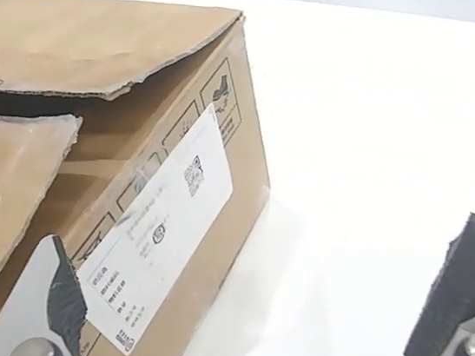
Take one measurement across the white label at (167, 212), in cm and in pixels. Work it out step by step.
Actual span ≈ 13.2 cm
Edges: (95, 327), (219, 130)
Span in the image = √((219 - 95)² + (327 - 130)²) = 233 px
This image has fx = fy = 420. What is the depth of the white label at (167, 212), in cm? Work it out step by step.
Depth = focal length · actual span / span in the image = 420 · 13.2 / 233 = 23.8 cm
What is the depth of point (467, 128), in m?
0.383
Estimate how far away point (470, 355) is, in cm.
7.9
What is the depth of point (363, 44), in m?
0.471
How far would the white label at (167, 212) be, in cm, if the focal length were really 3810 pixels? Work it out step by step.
Depth = focal length · actual span / span in the image = 3810 · 13.2 / 233 = 215.8 cm
